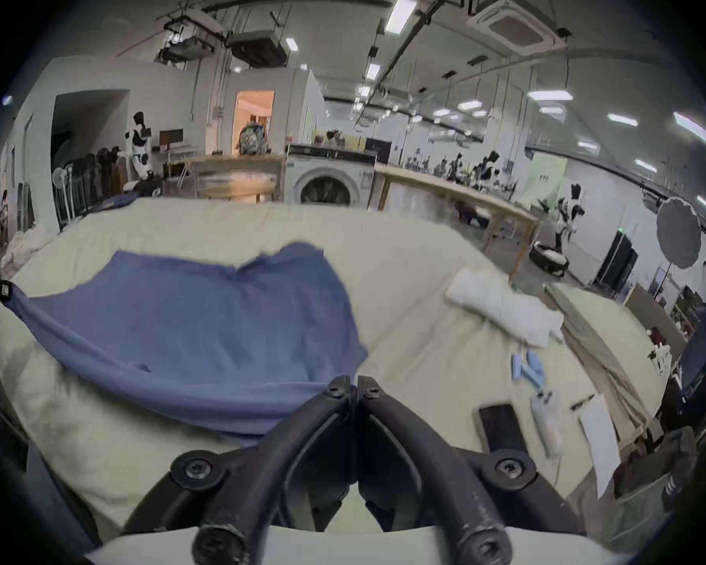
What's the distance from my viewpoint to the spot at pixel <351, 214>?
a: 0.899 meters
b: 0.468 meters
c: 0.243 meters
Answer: a: 0.899 meters
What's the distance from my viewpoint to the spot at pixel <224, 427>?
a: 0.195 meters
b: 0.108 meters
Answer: a: 0.195 meters
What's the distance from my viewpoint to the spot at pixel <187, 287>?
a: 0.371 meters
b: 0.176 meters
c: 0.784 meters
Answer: a: 0.371 meters
